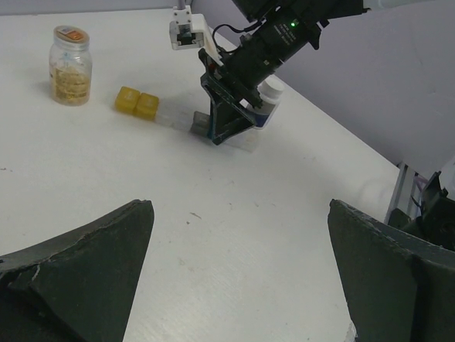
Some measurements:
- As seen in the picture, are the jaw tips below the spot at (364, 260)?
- No.
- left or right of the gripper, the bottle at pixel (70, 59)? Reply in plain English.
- I'd say left.
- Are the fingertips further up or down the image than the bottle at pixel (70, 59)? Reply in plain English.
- In the image, the fingertips appear further down.
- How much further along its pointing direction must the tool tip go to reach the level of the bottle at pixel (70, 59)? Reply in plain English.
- Roughly 26.5 cm ahead of the tips.
